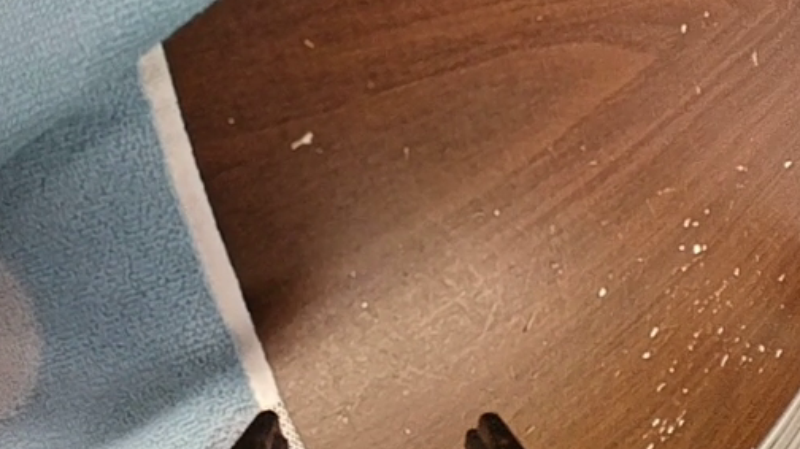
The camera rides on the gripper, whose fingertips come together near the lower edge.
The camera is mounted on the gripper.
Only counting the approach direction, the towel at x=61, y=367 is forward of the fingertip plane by 1 centimeter.
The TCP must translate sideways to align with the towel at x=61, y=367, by 7 centimeters to the left.
